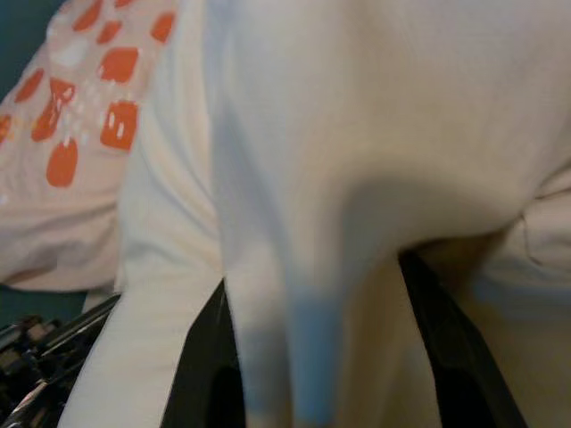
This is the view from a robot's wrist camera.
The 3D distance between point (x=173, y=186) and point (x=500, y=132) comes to 11 cm.
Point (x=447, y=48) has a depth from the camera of 7 cm.
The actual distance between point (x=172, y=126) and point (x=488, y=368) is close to 13 cm.
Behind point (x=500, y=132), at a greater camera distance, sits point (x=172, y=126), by 7 cm.
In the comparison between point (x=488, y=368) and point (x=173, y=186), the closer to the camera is point (x=488, y=368).
